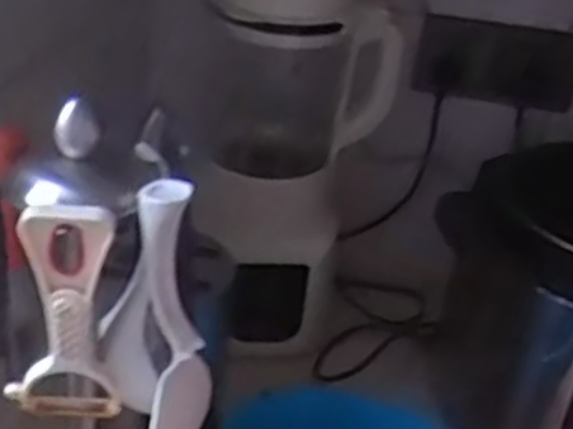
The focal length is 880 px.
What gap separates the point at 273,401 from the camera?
759 mm

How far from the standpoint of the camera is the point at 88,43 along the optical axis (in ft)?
2.905

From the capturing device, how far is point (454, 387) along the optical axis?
958mm

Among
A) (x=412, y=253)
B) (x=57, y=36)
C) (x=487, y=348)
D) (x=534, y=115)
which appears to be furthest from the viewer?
(x=412, y=253)

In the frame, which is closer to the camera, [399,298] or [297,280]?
[297,280]

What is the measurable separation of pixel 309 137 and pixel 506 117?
0.750 ft

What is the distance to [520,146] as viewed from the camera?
1086 millimetres

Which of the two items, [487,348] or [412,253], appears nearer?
[487,348]

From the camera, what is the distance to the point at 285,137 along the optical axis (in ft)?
3.483

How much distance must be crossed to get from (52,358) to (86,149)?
0.398 ft

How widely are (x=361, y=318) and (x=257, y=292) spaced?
0.536 feet

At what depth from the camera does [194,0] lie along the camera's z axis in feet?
2.801

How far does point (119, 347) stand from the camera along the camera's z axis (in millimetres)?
577

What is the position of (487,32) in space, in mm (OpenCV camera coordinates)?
(216, -197, 980)

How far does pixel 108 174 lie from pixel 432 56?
1.792 feet

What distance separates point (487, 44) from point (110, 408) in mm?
635

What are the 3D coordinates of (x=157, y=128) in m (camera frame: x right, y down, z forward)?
(-0.103, -0.069, 0.705)

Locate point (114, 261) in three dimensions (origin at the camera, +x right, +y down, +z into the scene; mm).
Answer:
(-142, 39, 722)

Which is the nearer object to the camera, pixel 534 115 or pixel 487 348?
pixel 487 348

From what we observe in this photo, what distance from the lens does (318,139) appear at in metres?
1.070

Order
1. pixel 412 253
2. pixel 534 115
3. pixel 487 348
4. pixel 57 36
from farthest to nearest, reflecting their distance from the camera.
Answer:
pixel 412 253 > pixel 534 115 > pixel 487 348 > pixel 57 36

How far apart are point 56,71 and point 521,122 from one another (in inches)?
21.16

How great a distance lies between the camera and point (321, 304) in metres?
0.980
